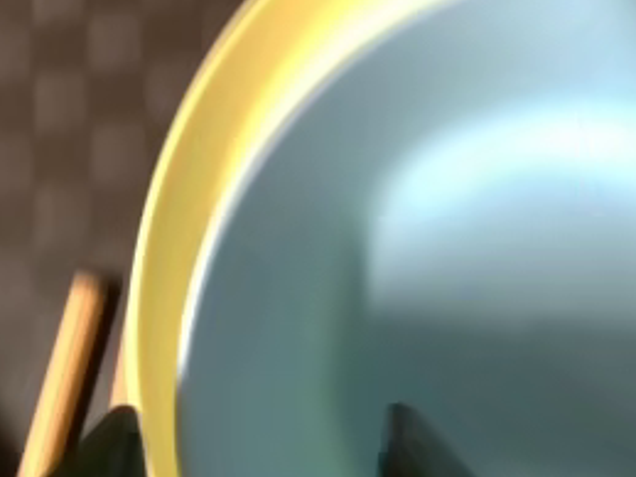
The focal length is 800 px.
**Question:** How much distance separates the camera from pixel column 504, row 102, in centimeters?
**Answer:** Maybe 15.4 cm.

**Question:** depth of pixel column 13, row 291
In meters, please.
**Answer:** Pixel column 13, row 291 sits about 0.162 m away.

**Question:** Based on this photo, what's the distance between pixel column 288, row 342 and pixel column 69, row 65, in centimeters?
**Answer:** I get 7.7 cm.

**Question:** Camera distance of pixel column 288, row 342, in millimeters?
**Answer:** Depth: 150 mm.

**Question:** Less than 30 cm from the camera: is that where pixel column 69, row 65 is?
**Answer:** Yep.

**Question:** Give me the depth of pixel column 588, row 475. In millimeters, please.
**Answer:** Roughly 148 mm.

